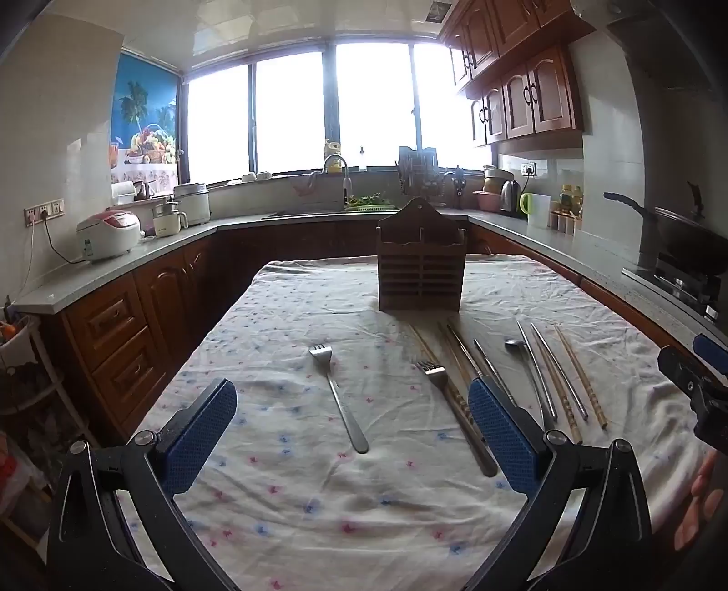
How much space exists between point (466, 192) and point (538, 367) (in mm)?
1753

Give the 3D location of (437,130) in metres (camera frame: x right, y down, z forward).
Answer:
(0.687, -1.332, 1.860)

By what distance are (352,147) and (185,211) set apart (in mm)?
1310

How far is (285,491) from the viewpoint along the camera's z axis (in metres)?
0.177

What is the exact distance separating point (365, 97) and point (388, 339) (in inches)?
85.04

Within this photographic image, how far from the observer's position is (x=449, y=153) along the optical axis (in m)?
1.919

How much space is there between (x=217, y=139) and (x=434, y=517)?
103.62 inches

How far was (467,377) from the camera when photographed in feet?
0.979

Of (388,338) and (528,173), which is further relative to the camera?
(528,173)

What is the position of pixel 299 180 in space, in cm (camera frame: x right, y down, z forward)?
(-36.6, -85.0, 187.2)

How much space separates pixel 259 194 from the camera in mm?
1941

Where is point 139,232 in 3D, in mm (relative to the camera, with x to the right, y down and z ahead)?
(-1016, -316, 1049)

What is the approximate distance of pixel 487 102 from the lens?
52.70 inches

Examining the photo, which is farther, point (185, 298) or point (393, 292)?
point (185, 298)

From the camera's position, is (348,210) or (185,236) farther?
(348,210)

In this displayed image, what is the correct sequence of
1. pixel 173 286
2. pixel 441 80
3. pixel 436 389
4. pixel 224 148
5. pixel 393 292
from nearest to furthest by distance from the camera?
1. pixel 436 389
2. pixel 393 292
3. pixel 173 286
4. pixel 441 80
5. pixel 224 148

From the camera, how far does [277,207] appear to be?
6.423 feet

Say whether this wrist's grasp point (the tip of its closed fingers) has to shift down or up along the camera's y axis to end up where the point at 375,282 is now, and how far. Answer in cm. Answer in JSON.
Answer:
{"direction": "up", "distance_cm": 6.9}

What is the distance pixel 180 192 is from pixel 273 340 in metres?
1.747

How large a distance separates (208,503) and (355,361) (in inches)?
9.31

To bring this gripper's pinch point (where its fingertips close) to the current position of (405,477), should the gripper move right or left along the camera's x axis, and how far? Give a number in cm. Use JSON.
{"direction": "right", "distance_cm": 4.4}

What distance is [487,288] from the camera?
1.797 ft

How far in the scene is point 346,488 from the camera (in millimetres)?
181

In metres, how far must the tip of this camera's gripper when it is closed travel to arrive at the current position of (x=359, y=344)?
0.248

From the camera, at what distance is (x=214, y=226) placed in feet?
4.923

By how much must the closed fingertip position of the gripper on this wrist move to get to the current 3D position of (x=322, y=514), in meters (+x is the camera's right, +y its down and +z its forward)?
(-0.020, 0.122, 0.028)

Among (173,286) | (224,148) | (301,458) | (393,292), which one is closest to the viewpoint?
(301,458)
